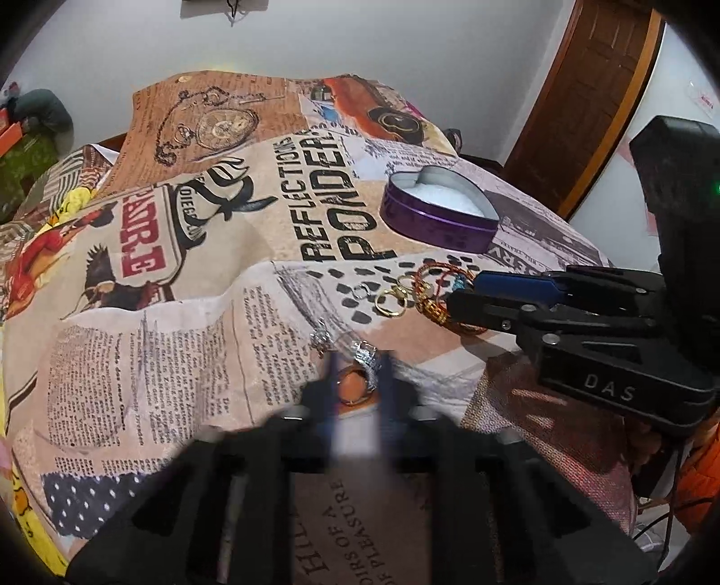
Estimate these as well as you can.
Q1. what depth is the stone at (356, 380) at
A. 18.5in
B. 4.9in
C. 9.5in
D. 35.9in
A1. B

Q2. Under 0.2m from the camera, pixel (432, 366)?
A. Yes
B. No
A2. A

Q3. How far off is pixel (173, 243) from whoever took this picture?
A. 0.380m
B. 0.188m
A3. B

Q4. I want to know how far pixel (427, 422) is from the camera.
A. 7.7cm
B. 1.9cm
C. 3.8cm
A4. A

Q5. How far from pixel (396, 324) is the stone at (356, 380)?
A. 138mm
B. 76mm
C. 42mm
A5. C

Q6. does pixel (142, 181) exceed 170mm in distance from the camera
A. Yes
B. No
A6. A

